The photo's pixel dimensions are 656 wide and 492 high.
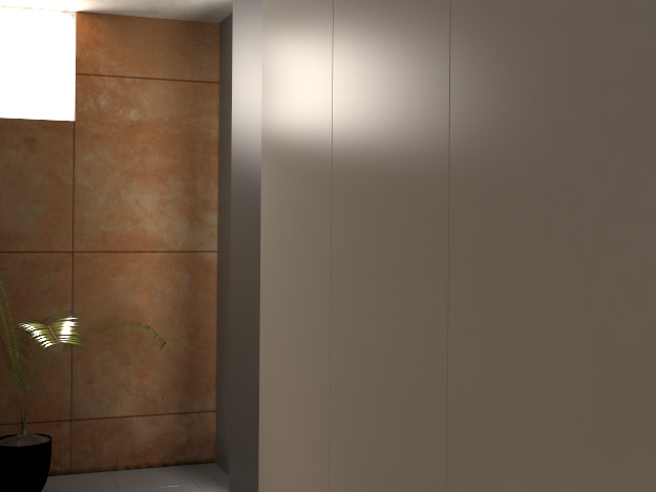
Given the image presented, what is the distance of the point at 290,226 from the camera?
342 cm

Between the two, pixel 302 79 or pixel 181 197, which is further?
pixel 181 197

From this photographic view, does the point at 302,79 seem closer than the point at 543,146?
No

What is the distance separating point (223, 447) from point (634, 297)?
3.88 metres

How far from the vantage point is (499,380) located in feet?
6.77

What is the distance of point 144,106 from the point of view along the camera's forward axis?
17.0 feet

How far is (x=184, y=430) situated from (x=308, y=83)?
2.73 m

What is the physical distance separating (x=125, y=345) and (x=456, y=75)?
3.41m

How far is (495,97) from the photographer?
2.07 m

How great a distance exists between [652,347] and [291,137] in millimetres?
2020

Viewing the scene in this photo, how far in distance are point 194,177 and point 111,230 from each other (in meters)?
0.55

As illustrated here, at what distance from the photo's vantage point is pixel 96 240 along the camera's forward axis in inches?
201

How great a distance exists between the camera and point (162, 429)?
5260 millimetres

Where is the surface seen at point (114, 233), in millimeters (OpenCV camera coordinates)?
(-1179, -70, 5139)

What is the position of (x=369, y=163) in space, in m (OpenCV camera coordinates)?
(0.12, -0.24, 2.73)

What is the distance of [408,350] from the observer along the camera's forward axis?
2.49 metres

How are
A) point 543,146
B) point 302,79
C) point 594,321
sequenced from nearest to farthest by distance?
1. point 594,321
2. point 543,146
3. point 302,79

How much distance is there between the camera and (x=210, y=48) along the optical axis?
531 cm

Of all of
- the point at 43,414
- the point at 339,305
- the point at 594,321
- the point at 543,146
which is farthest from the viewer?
the point at 43,414

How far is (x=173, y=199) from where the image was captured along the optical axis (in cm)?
525

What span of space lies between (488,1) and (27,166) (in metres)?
3.48

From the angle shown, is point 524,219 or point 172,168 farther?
point 172,168

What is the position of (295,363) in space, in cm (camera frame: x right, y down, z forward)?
(-12, 42, 336)
